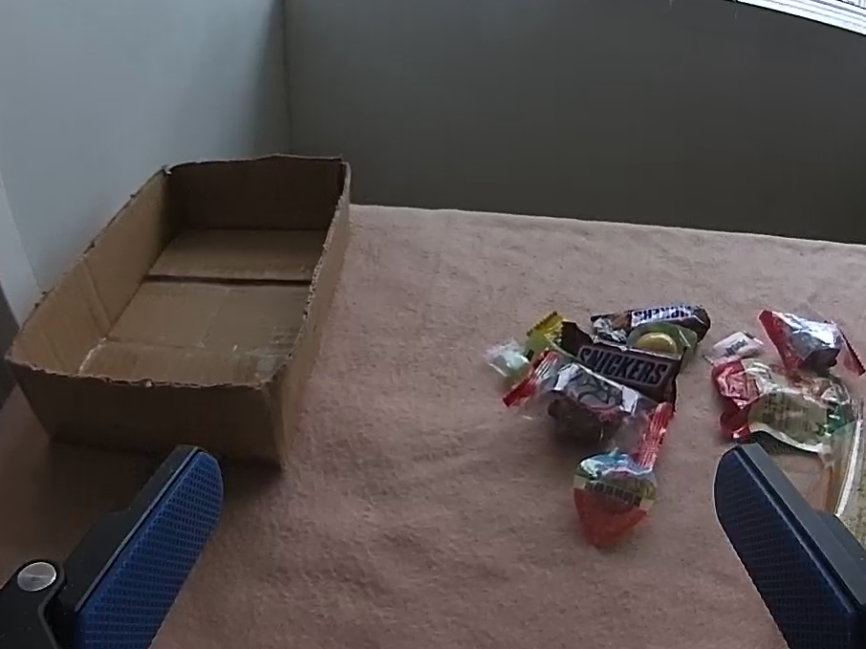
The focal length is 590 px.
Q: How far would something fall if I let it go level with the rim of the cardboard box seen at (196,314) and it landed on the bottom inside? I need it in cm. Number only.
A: 5.9
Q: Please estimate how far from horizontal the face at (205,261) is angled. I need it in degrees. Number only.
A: 3
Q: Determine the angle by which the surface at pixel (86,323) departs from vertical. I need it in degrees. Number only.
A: 6
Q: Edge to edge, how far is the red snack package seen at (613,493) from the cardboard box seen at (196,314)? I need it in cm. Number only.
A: 13.6
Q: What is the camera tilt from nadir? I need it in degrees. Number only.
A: 51
